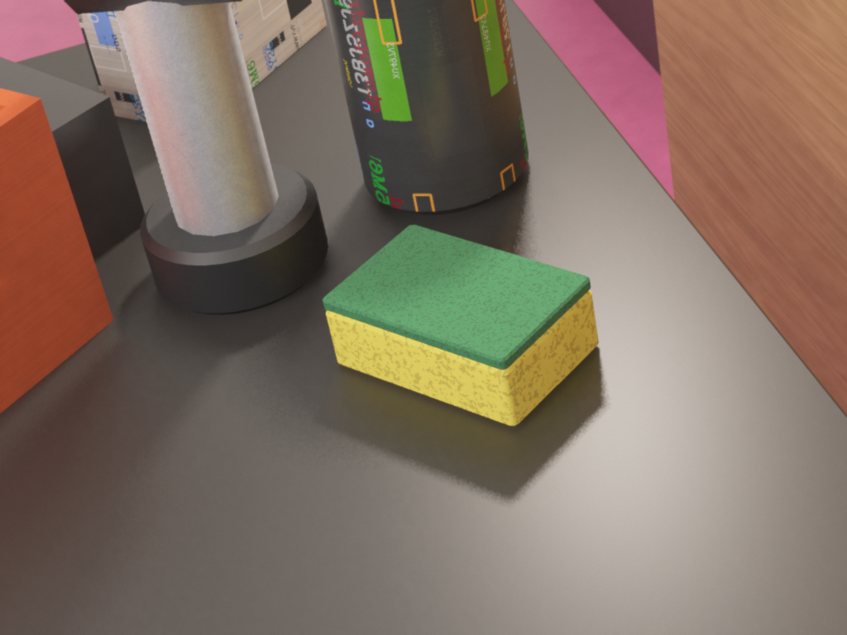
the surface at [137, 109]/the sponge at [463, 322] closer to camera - the sponge at [463, 322]
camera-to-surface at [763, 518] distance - 27.7 inches
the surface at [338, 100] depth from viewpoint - 40.0 inches
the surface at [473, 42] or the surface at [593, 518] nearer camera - the surface at [593, 518]
